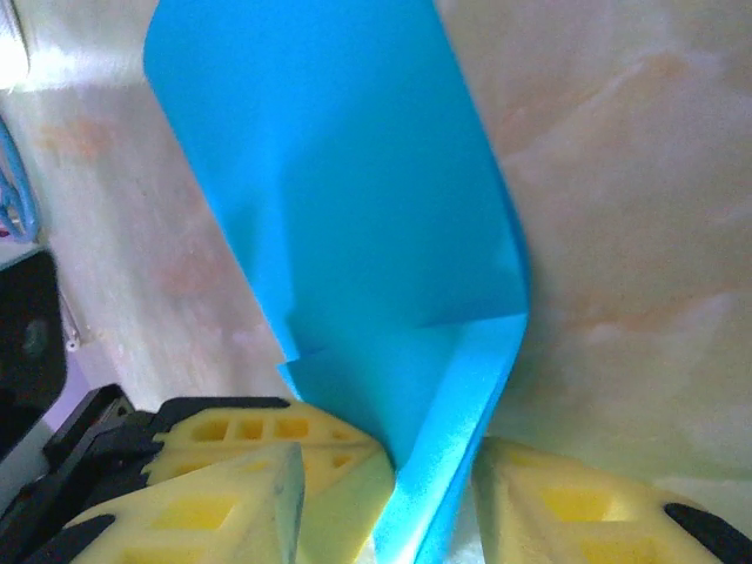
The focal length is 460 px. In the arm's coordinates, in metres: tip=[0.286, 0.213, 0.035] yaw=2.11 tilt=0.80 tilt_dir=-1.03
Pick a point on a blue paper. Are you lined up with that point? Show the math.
Blue paper: pixel (322, 116)
Spot straight below the gripper: (448, 414)
Error right in the picture ~ -0.038 m
Error up in the picture ~ 0.063 m
Picture right, in the arm's axes = (cos(yaw), sin(yaw)) = (cos(2.11), sin(2.11)) = (-0.513, 0.858)
Picture up, in the arm's axes = (-sin(yaw), cos(yaw)) = (-0.858, -0.513)
Move = error right * picture right + error up * picture up = -0.038 * (-0.513, 0.858) + 0.063 * (-0.858, -0.513) = (-0.035, -0.065) m
New position = tip + move = (0.286, 0.213) + (-0.035, -0.065) = (0.251, 0.148) m
Length of the move = sqrt((-0.035)**2 + (-0.065)**2) = 0.074 m
Lined up (within 0.02 m)? 0.074 >= 0.02, so no
